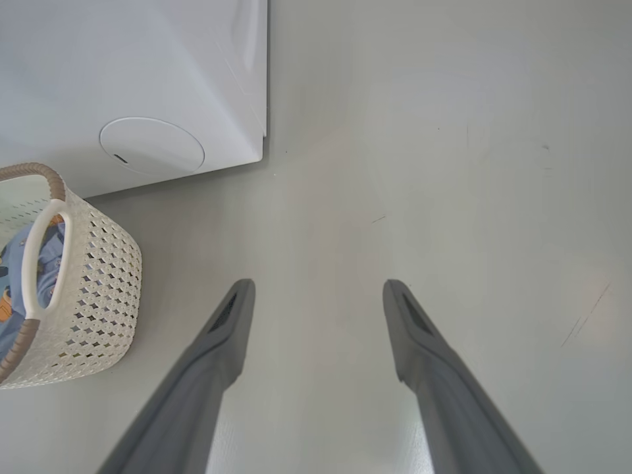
What distance separates pixel (34, 408) from pixel (320, 299)? Give it in m. No need to be exact. Leave out the unit.
0.37
Find the real distance, not the image one, between pixel (388, 237) and pixel (316, 118). Give it in m. No need to be exact. Leave out the unit.
0.18
Need depth of pixel (320, 299) from the camera. Give it in m. No need to be exact. Leave out the unit.
0.32
Order pixel (164, 278) and pixel (388, 237) by distance to the camera: which is closest?
pixel (388, 237)
Less than 0.2 m between the lens and pixel (316, 118)? (yes/no)
No.
Which is closer: pixel (25, 74), pixel (34, 408)?
pixel (25, 74)
Range to pixel (9, 201)? Give it in m. No need to be exact. Leave out the unit.
0.35
Compute the norm of the vector from pixel (164, 278) to pixel (25, 74). Give it in m. No need to be exact. Leave out the unit.
0.23
